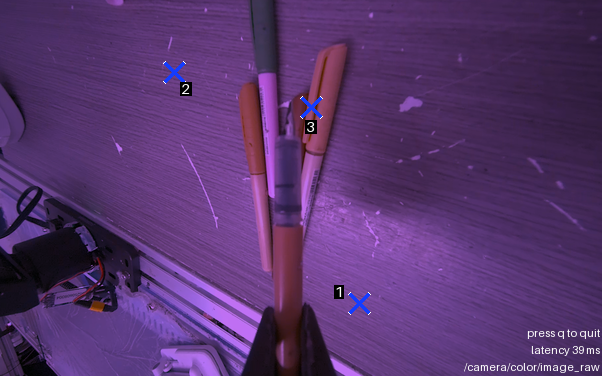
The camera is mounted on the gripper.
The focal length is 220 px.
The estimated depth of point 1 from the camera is 171 mm.
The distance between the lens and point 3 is 134 mm.
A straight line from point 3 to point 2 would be 129 mm long.
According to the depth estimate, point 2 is 180 mm from the camera.
